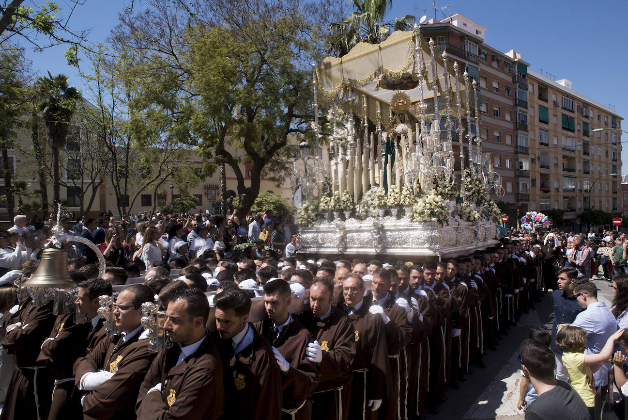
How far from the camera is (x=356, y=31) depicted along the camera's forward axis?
60.4 ft

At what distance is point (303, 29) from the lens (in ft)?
48.0

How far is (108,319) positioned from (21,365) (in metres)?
1.47

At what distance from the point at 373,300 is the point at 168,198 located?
37318 millimetres

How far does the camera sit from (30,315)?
13.2ft

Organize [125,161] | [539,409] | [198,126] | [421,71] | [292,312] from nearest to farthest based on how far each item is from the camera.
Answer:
[539,409] → [292,312] → [421,71] → [198,126] → [125,161]

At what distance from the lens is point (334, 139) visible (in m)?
11.3

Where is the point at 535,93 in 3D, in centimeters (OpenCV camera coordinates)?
(2098, -1105, 4284)

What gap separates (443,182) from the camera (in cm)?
857

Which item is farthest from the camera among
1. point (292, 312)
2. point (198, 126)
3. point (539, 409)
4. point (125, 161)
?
point (125, 161)

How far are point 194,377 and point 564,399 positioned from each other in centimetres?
214

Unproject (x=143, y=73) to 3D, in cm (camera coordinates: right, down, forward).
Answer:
(-521, -415, 1391)

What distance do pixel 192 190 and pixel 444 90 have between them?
33.6 metres

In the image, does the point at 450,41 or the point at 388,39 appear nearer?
the point at 388,39

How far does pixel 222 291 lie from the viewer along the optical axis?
2997mm

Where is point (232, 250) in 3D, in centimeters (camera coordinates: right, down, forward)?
(-189, 93, 1048)

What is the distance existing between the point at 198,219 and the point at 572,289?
937 centimetres

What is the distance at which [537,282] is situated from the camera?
13.4m

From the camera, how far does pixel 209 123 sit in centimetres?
1349

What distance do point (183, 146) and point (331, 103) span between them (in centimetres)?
823

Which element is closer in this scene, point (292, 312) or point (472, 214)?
point (292, 312)

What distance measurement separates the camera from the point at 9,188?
66.8ft

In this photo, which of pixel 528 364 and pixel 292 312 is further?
pixel 292 312
